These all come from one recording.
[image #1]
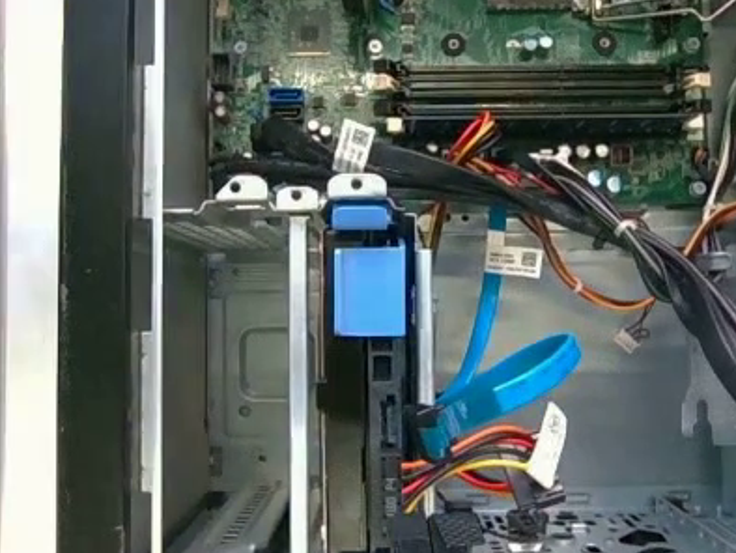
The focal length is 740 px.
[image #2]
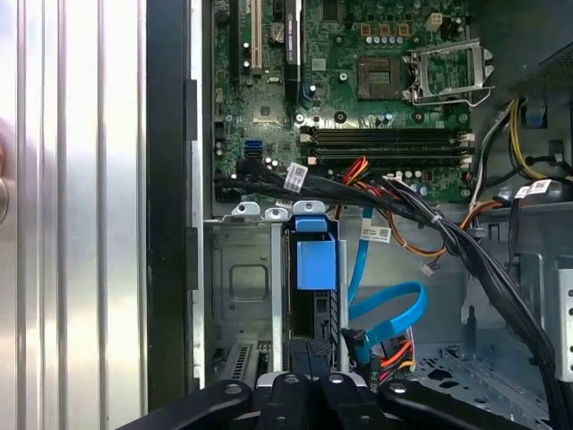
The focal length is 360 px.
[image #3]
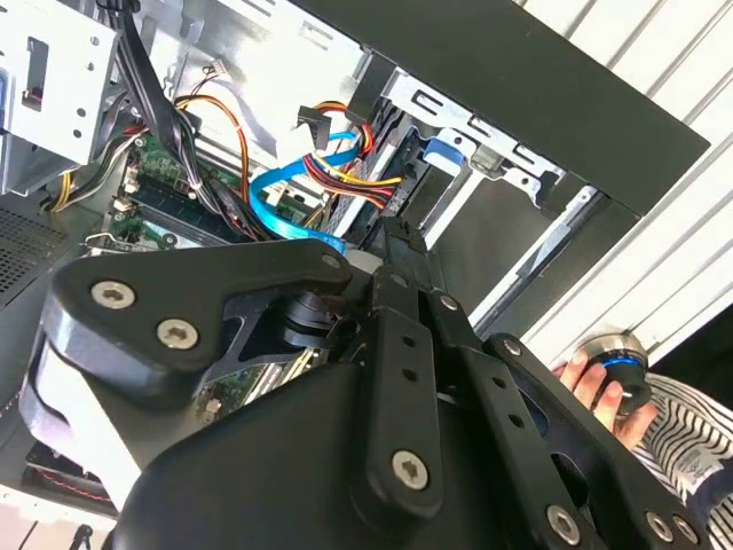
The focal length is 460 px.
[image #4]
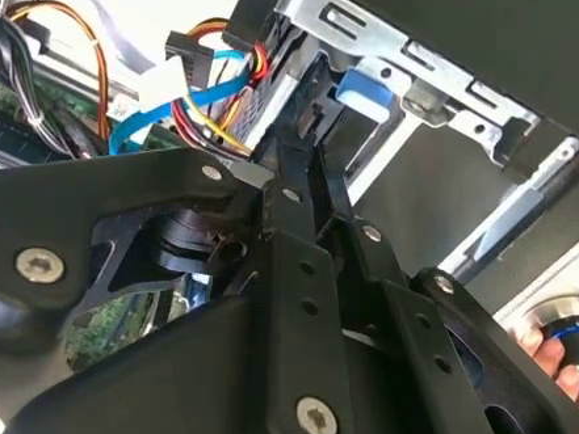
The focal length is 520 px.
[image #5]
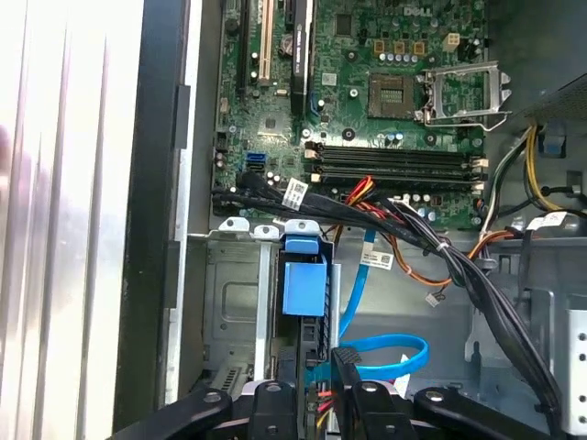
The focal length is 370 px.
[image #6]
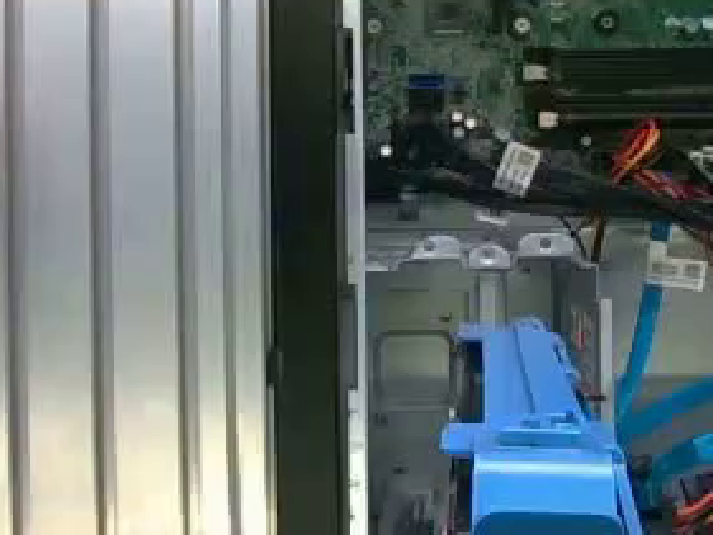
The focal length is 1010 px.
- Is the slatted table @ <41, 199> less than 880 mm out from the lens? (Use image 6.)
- yes
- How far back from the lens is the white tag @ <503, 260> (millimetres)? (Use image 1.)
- Approximately 320 mm.
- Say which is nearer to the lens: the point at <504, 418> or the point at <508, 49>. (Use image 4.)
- Closer: the point at <504, 418>
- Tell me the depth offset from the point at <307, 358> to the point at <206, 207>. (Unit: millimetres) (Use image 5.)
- The point at <206, 207> sits 114 mm further back.
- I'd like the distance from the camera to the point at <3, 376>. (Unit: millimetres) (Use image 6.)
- Roughly 493 mm.
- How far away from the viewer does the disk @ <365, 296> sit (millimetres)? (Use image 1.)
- The camera is 220 mm from the disk @ <365, 296>.
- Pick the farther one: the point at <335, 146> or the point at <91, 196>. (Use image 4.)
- The point at <335, 146> is the more distant one.
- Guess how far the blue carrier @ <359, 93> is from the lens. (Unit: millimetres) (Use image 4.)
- Estimated at 151 mm.
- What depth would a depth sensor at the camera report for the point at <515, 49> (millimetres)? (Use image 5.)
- The point at <515, 49> sits about 303 mm away.
